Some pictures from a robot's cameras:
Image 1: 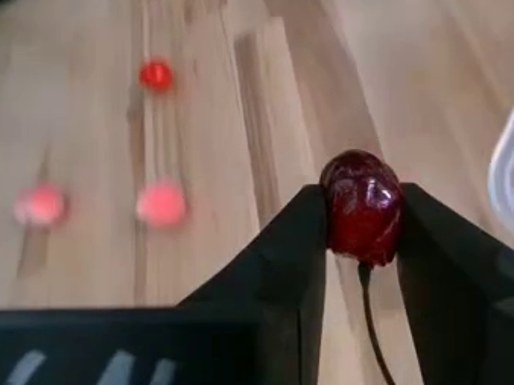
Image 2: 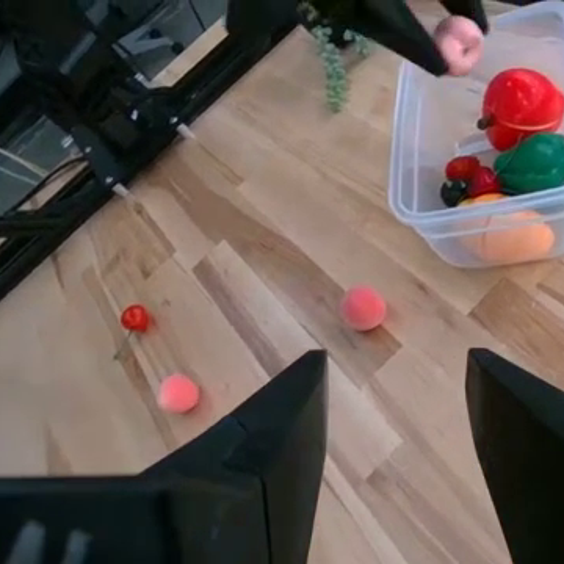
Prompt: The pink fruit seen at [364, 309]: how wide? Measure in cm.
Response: 3.1cm

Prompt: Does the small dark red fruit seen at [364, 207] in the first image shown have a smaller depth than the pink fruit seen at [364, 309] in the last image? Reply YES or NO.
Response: YES

